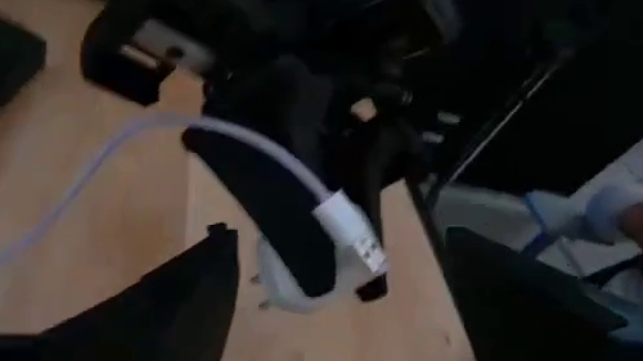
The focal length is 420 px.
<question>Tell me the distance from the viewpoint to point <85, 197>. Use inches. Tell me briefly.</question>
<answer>12.0 in from the camera.</answer>
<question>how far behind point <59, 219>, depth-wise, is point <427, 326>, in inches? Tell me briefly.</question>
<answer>About 3.4 in.</answer>
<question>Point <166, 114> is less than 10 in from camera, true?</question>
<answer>no</answer>
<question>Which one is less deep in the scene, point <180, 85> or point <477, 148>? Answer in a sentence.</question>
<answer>That would be point <180, 85>.</answer>
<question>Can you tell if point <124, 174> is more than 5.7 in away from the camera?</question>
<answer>yes</answer>
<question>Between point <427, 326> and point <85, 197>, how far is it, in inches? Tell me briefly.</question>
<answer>Best guess: 11.9 in.</answer>
